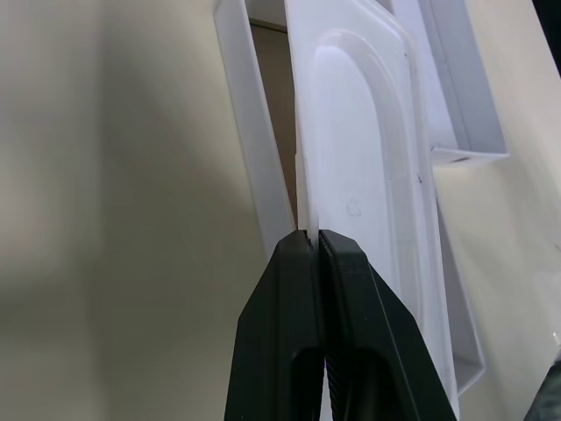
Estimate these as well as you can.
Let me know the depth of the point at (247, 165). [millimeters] approx. 135 mm
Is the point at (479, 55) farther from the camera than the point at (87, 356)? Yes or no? yes
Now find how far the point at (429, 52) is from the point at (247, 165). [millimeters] approx. 211 mm
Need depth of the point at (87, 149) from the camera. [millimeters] approx. 104 mm
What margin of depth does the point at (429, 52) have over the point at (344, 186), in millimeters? approx. 129 mm
